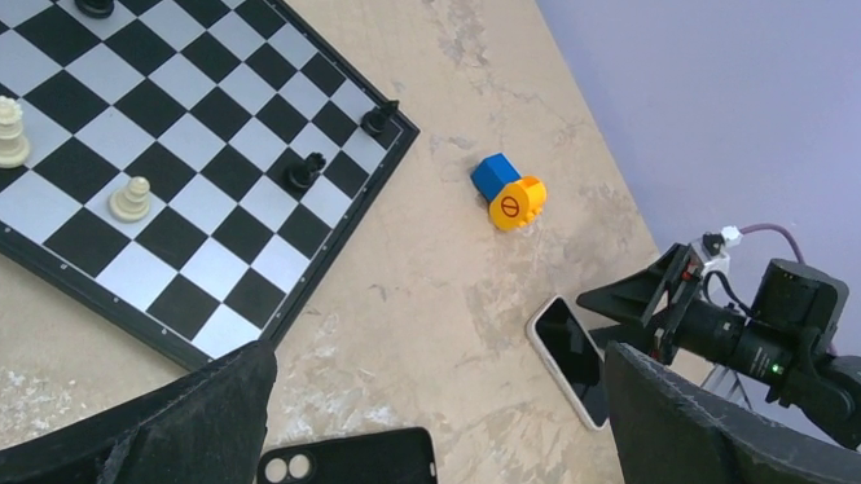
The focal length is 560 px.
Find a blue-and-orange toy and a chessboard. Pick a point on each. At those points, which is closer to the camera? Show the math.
Blue-and-orange toy: at (514, 192), depth ≈ 59.5 cm
Chessboard: at (187, 93), depth ≈ 42.5 cm
Depths: 42.5 < 59.5
Closer: chessboard
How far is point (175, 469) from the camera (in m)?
0.096
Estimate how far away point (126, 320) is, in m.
0.357
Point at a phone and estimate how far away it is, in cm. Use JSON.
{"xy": [561, 339], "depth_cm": 63.4}
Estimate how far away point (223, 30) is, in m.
0.461
